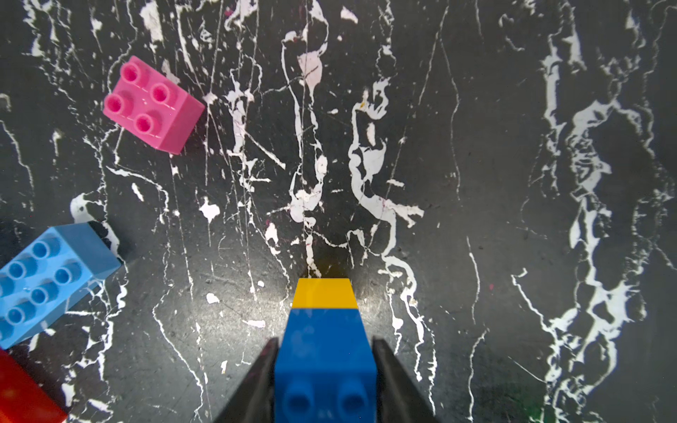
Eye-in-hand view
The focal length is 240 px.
What lateral offset do the fingertips have to make up to be aligned with the pink brick at column 151, row 108 (meters)? Reply in plain English. It comes to 0.093 meters to the left.
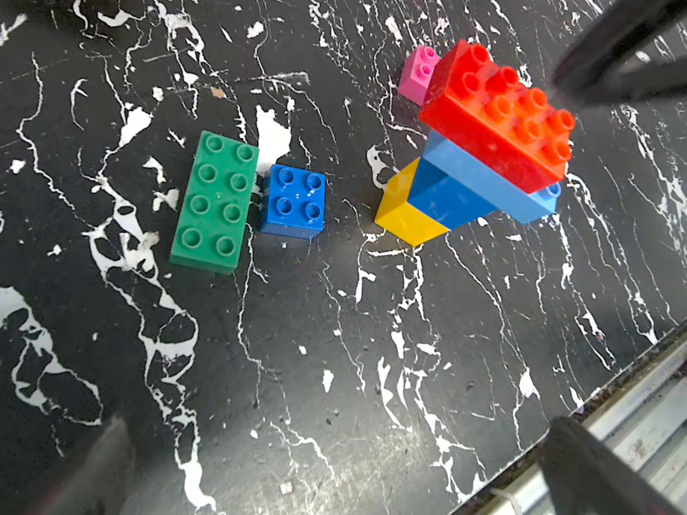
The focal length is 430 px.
What lateral offset do the fingertips have to make up to be aligned with the green brick at column 207, row 244 (meters)? Reply in plain English. It comes to 0.064 meters to the left.
